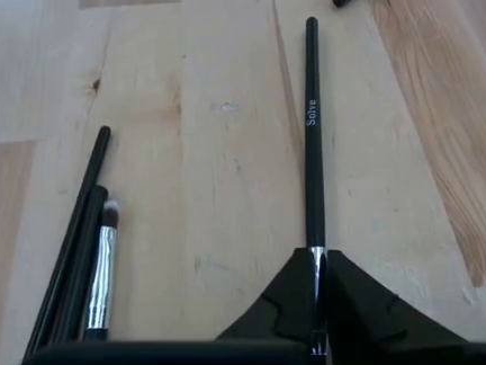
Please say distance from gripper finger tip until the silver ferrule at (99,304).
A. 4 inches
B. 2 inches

B

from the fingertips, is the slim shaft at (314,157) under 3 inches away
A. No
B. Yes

B

